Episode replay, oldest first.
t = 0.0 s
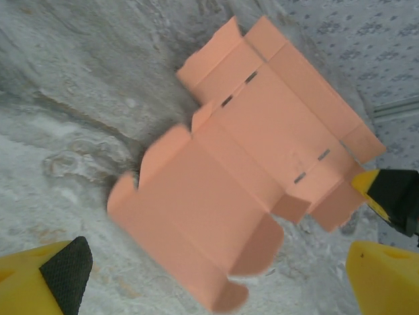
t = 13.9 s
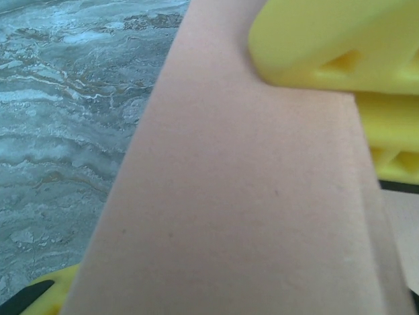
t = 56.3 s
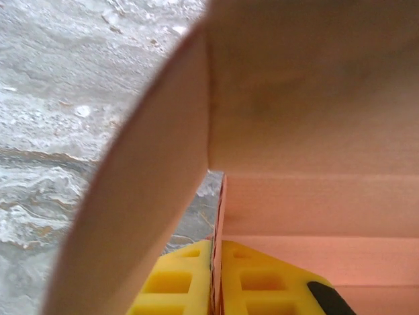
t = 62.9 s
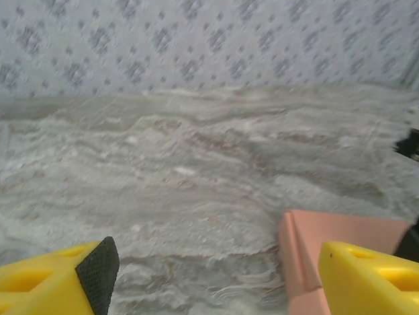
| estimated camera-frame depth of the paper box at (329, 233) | 0.27 metres |
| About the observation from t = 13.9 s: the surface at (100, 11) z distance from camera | 0.26 metres |
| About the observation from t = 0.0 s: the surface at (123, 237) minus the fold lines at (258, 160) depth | -0.09 metres |
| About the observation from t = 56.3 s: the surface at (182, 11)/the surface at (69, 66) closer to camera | The surface at (69, 66) |
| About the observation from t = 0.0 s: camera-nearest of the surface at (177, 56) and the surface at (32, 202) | The surface at (32, 202) |
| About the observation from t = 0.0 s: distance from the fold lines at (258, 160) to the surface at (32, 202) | 0.26 metres |
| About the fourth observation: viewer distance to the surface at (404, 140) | 0.21 metres |
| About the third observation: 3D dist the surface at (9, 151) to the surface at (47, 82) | 0.06 metres |
